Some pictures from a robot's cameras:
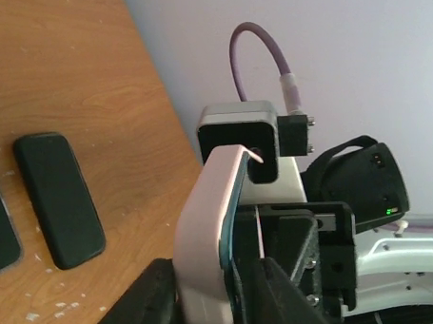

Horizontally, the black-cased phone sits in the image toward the left.
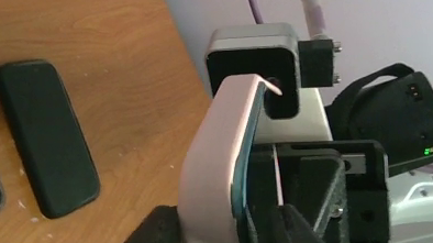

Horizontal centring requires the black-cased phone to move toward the right.
